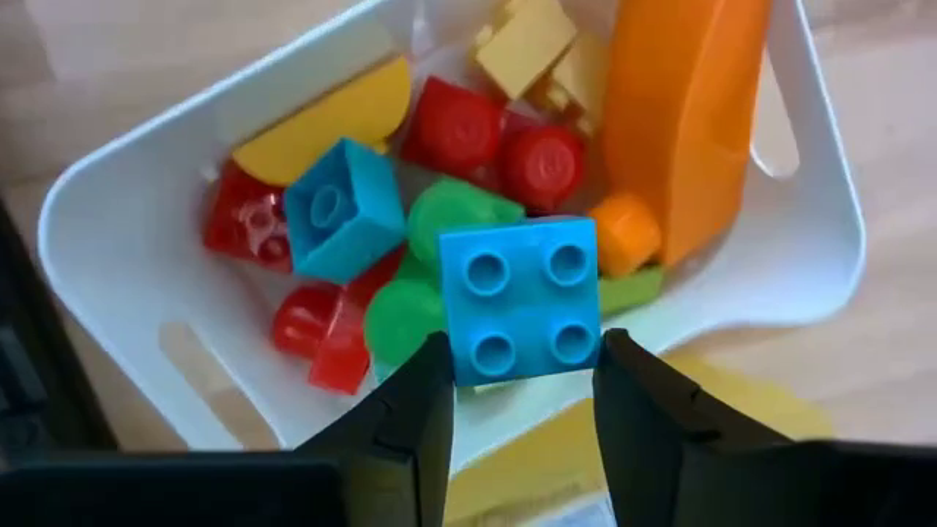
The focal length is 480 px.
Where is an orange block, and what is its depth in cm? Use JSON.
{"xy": [688, 44], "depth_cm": 12.4}
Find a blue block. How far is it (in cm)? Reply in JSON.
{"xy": [519, 268], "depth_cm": 9.3}
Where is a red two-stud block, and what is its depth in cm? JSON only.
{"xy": [316, 331], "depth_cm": 17.1}
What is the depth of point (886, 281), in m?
0.244
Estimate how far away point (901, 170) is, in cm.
22.9
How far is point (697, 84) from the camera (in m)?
0.128
